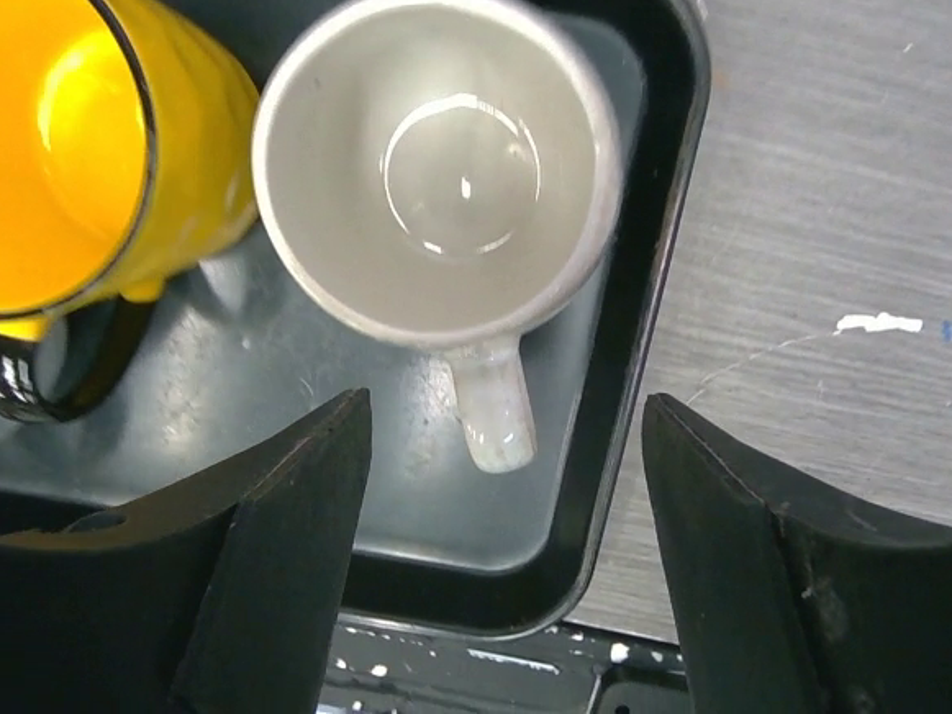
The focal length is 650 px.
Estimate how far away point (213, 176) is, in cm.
16.9
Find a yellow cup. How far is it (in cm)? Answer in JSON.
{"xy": [113, 84], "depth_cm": 20.8}
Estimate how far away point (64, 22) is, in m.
0.192
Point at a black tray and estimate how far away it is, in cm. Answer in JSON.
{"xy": [462, 549], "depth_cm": 25.8}
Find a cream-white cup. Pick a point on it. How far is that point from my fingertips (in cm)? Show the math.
Where the fingertips would meet: at (504, 405), depth ≈ 14.9 cm
Cream-white cup: at (436, 153), depth ≈ 21.1 cm
Forward = object depth - fingertip depth = 21.1 - 14.9 = 6.2 cm
Right of the fingertips ≈ -2.3 cm
Down from the fingertips ≈ -7.5 cm
Total distance = sqrt(forward^2 + right^2 + down^2) = sqrt(6.2^2 + (-2.3)^2 + (-7.5)^2) = 10.0 cm
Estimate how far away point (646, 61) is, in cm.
21.3
